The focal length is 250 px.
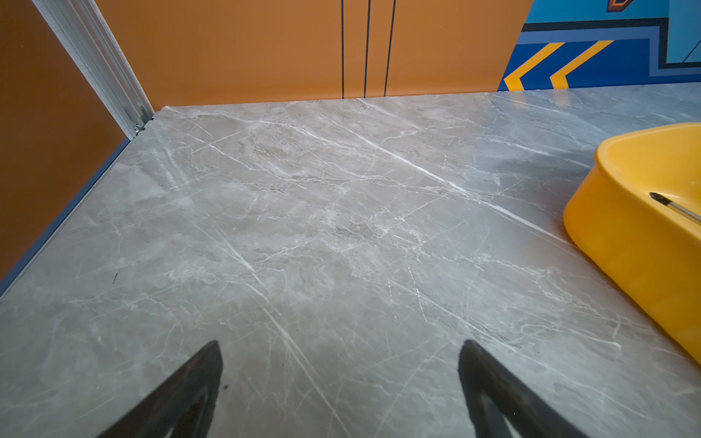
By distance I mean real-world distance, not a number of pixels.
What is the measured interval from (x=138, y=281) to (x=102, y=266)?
0.040 meters

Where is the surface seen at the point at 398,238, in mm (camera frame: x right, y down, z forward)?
(47, 19, 214)

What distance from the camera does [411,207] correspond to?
23.8cm

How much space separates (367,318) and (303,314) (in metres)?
0.045

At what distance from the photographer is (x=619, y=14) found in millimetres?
372

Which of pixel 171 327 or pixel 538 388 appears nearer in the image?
pixel 538 388

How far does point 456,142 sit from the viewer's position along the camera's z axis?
0.308m

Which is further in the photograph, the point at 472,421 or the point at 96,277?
the point at 96,277

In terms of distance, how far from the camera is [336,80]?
402 millimetres

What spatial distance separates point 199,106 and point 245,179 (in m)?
0.204

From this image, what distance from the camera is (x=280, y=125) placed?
13.42 inches

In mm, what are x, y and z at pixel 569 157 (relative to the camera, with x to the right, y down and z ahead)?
(263, -63, 285)

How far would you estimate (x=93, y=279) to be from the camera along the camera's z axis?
7.60 inches

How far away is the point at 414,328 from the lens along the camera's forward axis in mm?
166

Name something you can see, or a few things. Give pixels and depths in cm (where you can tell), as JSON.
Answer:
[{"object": "screwdriver", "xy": [672, 207]}, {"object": "bin", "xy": [625, 247], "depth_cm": 16.5}]

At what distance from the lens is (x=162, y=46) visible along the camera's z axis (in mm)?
356

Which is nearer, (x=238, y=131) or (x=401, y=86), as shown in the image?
(x=238, y=131)

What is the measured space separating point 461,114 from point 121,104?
1.685 feet
